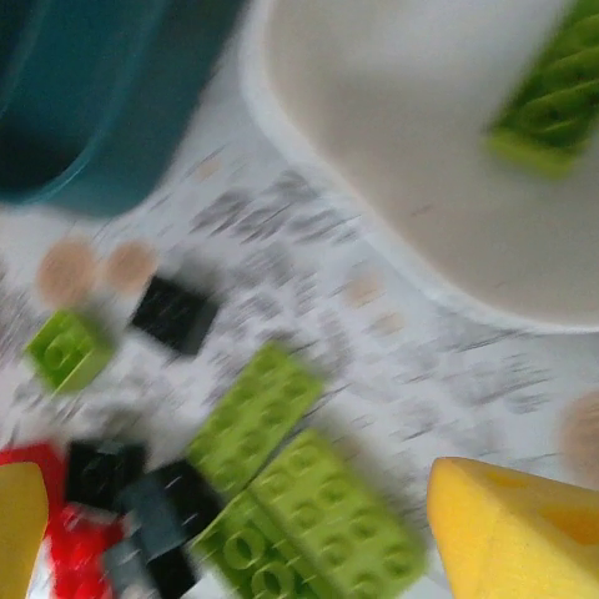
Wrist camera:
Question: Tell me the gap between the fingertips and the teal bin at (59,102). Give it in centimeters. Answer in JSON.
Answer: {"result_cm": 26.8}

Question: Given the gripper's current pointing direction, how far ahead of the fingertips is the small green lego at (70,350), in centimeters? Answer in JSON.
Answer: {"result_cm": 13.7}

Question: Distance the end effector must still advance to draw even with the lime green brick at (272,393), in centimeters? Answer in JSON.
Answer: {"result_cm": 10.1}

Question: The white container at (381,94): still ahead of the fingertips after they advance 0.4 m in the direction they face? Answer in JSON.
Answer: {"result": false}

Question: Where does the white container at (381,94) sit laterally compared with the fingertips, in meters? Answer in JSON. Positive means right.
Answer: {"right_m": 0.066}

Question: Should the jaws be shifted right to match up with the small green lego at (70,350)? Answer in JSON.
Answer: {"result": false}

